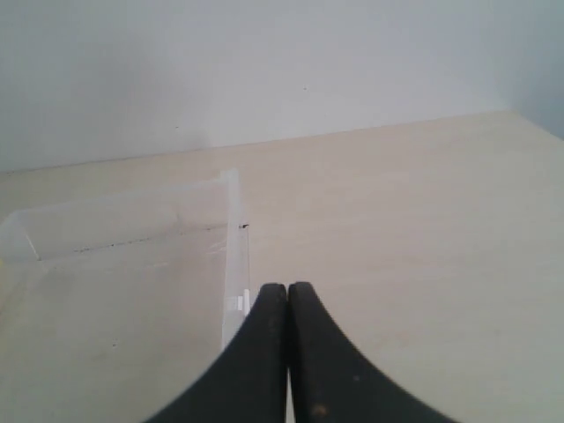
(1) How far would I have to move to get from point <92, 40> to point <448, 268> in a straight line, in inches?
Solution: About 20.8 inches.
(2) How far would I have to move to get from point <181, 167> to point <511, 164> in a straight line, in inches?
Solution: About 18.1 inches.
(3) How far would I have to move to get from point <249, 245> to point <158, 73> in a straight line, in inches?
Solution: About 12.4 inches.
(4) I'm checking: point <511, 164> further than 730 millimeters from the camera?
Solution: No.
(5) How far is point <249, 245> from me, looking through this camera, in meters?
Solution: About 0.468 meters.
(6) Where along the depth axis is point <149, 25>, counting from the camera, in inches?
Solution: About 23.2 inches.
